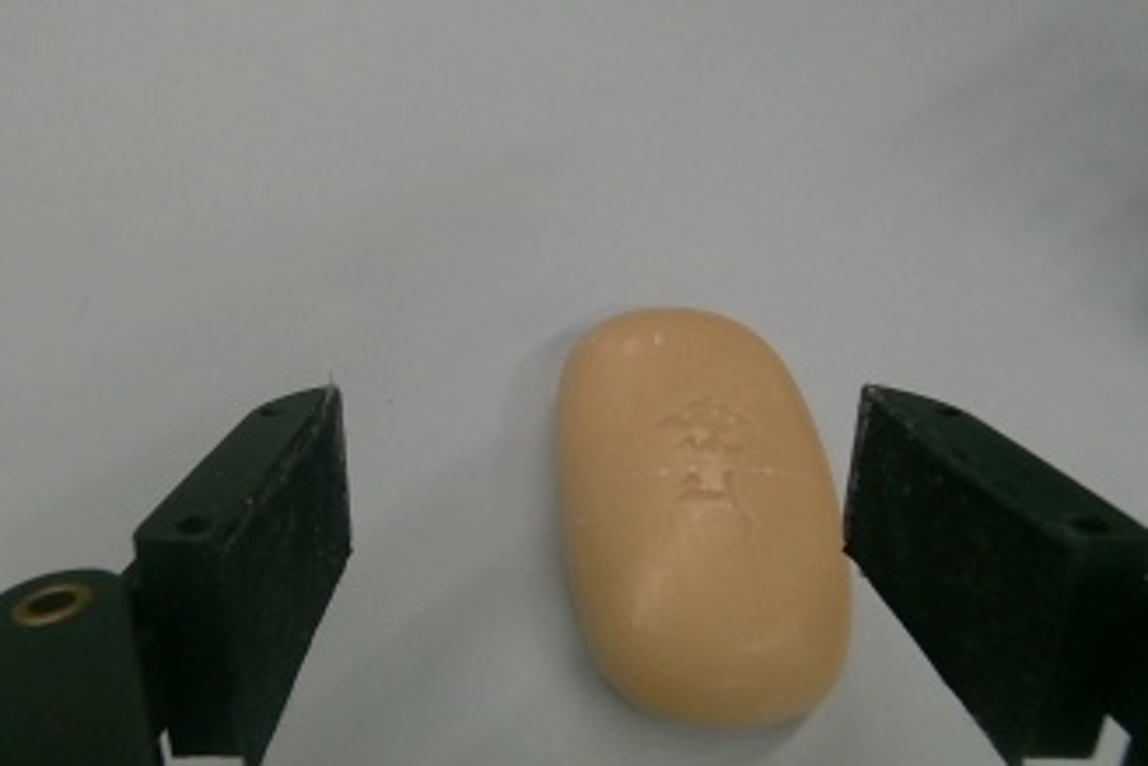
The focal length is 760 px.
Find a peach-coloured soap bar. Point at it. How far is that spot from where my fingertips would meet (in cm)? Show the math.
Where the fingertips would meet: pixel (583, 442), depth ≈ 11.4 cm
Peach-coloured soap bar: pixel (705, 557), depth ≈ 13.7 cm
Ahead = object depth - fingertip depth = 13.7 - 11.4 = 2.3 cm
Right of the fingertips ≈ 2.4 cm
Down from the fingertips ≈ 2.2 cm
Distance = √(ahead² + right² + down²) = √(2.3² + 2.4² + 2.2²) = 4.0 cm
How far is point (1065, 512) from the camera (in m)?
0.070
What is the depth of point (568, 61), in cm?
25.3
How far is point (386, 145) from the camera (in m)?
0.226
